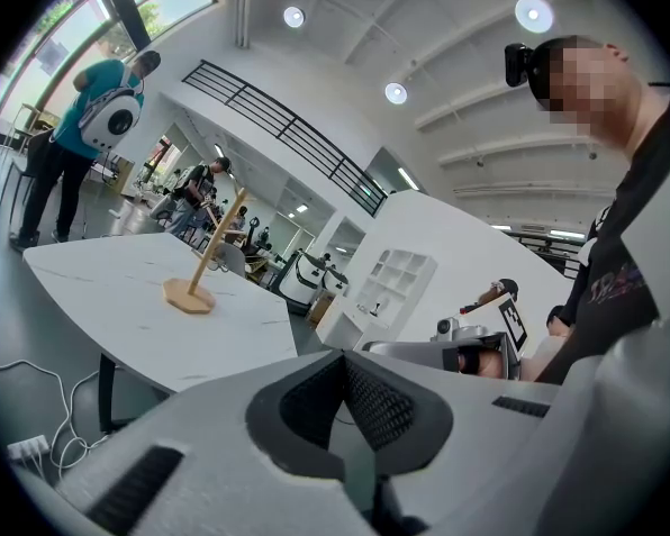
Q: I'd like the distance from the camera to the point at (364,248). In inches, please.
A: 145.9 in
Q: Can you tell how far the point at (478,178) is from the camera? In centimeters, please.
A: 379.7 cm
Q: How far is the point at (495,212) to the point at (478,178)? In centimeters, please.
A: 145.8 cm
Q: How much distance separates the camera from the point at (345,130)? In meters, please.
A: 3.361 m
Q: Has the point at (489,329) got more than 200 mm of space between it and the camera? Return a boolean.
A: False
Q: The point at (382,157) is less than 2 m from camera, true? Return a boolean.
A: False
